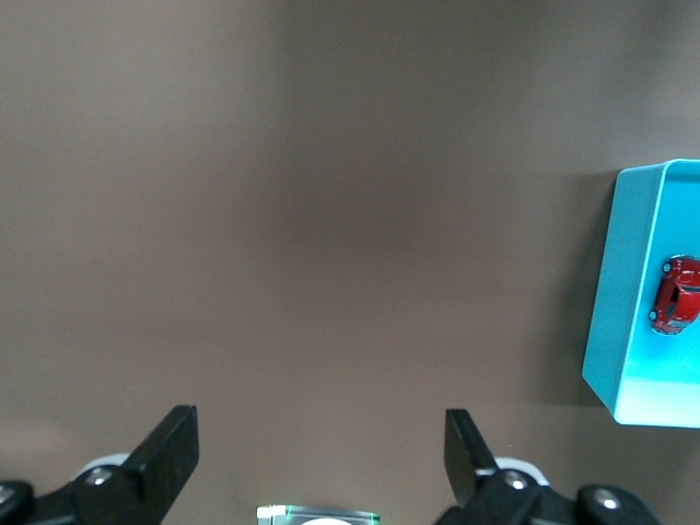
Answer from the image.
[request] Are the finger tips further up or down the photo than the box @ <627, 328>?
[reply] down
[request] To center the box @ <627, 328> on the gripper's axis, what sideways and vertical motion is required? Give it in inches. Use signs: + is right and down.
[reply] 12.2, 1.7
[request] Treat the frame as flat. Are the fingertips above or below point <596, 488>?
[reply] above
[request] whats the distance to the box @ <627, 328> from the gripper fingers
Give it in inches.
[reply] 16.5
